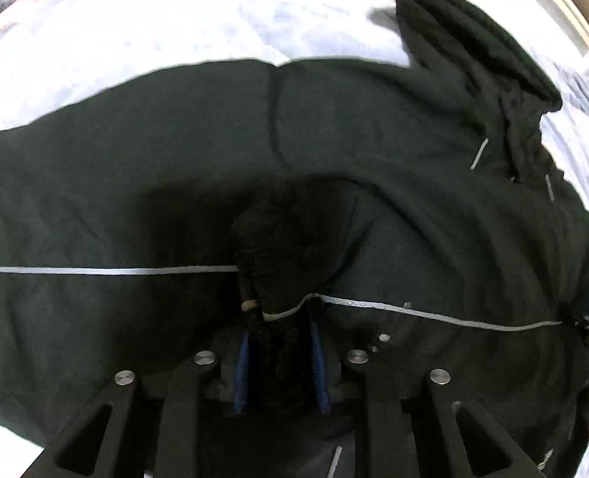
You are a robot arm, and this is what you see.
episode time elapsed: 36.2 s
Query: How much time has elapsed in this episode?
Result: 36.2 s
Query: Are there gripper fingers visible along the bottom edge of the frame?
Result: Yes, there are.
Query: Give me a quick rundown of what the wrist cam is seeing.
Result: A black garment with thin white lines is spread over a pale, patterned surface. Dark gripper parts with round metal fasteners reach in from the bottom, and the fabric is bunched up near the middle between them.
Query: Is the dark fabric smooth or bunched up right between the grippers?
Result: Bunched up
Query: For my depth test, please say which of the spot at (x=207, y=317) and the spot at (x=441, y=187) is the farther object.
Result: The spot at (x=441, y=187).
